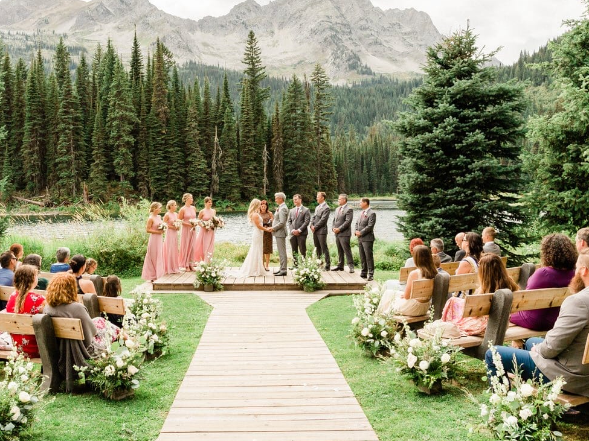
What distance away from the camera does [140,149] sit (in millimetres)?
55842

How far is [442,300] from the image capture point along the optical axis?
6.35 meters

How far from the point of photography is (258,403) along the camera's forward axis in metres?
5.03

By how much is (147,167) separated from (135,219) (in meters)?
43.6

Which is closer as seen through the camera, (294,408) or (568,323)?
(568,323)

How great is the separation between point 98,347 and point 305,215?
315 inches

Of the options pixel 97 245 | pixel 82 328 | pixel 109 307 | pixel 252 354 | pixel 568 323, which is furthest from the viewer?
pixel 97 245

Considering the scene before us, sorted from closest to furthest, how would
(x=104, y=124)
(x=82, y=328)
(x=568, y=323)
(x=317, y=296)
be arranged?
1. (x=568, y=323)
2. (x=82, y=328)
3. (x=317, y=296)
4. (x=104, y=124)

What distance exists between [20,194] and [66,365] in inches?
2480

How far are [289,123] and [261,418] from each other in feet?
188

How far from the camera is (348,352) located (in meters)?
6.83

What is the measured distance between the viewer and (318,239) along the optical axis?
13.3 metres

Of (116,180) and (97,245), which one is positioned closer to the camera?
(97,245)

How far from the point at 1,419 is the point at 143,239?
11045 mm

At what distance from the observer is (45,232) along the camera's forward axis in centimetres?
1735

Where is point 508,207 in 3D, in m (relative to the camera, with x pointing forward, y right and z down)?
(13.40, 5.78, -0.38)

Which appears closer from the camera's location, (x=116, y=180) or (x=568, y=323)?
(x=568, y=323)

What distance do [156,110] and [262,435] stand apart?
187 ft

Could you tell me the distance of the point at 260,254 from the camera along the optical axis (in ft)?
41.8

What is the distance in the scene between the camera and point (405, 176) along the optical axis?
13999 millimetres

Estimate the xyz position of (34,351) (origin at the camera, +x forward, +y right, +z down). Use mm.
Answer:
(5258, -2955, 1485)

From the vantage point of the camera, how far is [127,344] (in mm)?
5054

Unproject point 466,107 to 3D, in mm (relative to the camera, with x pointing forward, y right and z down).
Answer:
(14203, 5001, -3363)
